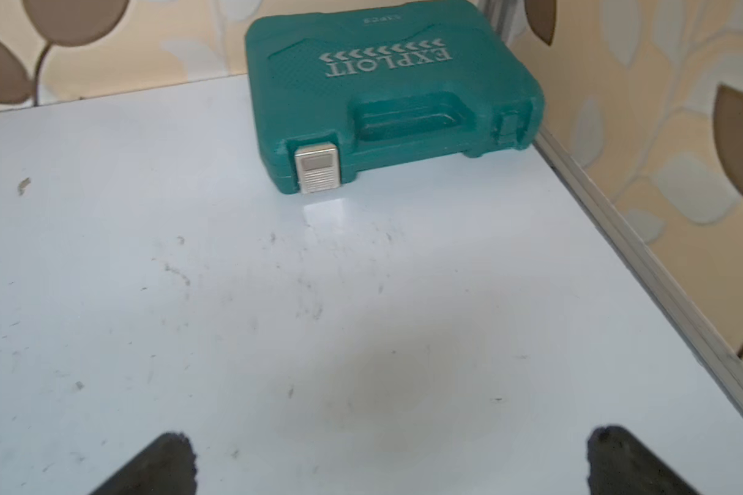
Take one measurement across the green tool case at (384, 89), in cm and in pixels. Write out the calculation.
Actual size ~ 25.0 cm
Edges: (253, 109), (525, 69)
Size in pixels = sqrt((525 - 253)**2 + (109 - 69)**2) = 275 px
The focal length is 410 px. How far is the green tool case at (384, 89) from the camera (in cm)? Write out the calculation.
Depth = focal length * actual size / size in pixels = 410 * 25.0 / 275 = 37.3 cm
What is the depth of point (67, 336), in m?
0.271
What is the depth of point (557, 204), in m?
0.359
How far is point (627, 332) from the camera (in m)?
0.287
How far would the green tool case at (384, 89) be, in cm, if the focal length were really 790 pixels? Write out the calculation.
Depth = focal length * actual size / size in pixels = 790 * 25.0 / 275 = 71.8 cm
